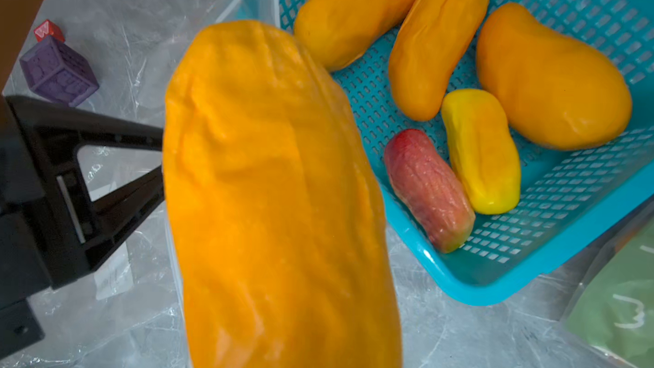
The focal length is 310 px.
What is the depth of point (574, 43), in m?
0.27
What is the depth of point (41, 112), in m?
0.11
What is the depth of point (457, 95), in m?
0.30
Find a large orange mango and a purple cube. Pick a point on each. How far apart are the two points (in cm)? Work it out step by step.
Large orange mango: at (275, 203), depth: about 6.5 cm
Purple cube: at (56, 70), depth: about 38.7 cm
Gap in the image plane: about 34.4 cm
Depth gap = 38.7 - 6.5 = 32.2 cm
Distance = sqrt(gap in the image plane^2 + depth gap^2) = sqrt(34.4^2 + 32.2^2) = 47.1 cm
